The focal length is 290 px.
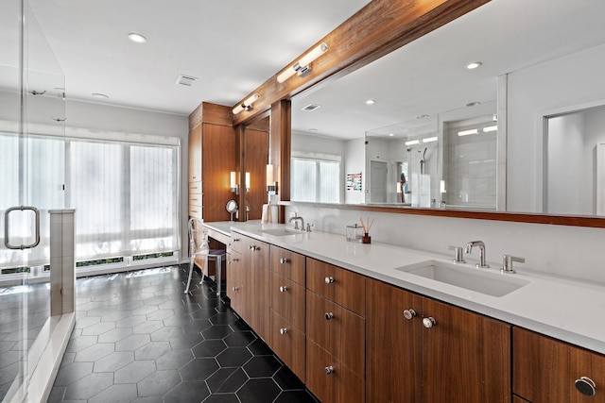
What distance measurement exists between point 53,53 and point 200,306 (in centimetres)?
288

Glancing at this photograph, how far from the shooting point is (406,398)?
1.13m

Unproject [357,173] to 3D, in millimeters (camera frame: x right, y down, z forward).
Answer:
(440, -226, 2293)

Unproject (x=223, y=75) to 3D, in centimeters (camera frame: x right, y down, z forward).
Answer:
(-90, -144, 330)

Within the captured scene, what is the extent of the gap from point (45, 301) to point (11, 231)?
1.16 m

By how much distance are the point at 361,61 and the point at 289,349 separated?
2.12 m

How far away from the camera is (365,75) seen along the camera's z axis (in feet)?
7.33

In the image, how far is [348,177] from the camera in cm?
238

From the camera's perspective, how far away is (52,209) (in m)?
2.65

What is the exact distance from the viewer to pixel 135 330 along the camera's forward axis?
2.60 meters

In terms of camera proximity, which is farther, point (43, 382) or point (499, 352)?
point (43, 382)

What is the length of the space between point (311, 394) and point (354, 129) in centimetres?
187

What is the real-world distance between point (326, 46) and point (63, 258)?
10.5 ft

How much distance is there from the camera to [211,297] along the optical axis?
3.46 meters

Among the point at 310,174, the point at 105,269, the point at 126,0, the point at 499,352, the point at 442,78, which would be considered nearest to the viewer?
the point at 499,352

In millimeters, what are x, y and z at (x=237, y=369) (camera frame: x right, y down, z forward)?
(-458, 1189, 2037)

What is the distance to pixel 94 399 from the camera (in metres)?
1.74

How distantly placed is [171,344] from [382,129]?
2.39 meters

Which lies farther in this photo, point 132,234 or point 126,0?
point 132,234

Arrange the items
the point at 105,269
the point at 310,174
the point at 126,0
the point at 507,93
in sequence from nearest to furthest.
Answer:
the point at 507,93
the point at 126,0
the point at 310,174
the point at 105,269

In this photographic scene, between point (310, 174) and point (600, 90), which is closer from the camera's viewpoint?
point (600, 90)

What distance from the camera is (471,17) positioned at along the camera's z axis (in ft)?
4.98

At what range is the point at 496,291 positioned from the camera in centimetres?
129
